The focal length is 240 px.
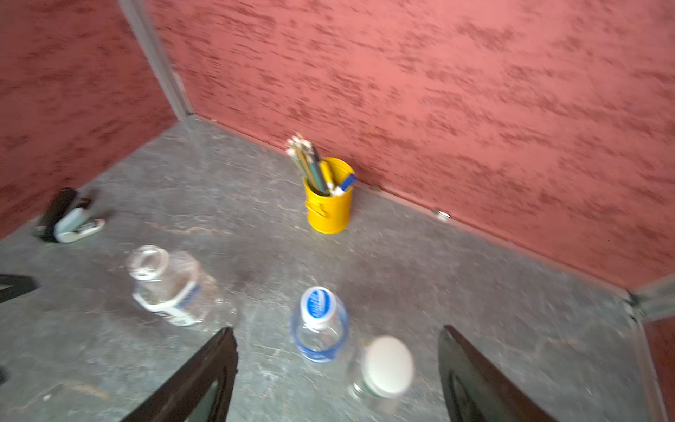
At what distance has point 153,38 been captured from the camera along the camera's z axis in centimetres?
60.3

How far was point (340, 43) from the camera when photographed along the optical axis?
1.346ft

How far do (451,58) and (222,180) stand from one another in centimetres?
52.0

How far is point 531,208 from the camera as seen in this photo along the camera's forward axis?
1.477ft

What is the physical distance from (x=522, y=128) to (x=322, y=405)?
0.490 meters

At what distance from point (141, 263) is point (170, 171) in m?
0.437

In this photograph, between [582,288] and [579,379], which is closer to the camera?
[579,379]

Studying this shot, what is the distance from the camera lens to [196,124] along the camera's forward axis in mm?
704

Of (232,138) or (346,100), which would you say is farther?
(232,138)

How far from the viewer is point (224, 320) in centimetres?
39.6

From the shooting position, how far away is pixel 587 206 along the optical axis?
40.1cm

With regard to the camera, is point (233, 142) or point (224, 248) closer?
point (224, 248)

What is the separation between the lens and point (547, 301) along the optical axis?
0.431 m

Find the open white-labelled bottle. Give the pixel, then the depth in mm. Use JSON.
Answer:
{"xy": [168, 289], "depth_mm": 248}

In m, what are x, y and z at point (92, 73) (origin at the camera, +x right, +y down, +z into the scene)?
(-0.553, -0.284, 0.542)

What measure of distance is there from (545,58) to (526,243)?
35.2cm

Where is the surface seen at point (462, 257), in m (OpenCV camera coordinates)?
(0.261, 0.096, 0.477)

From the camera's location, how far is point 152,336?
1.243 feet
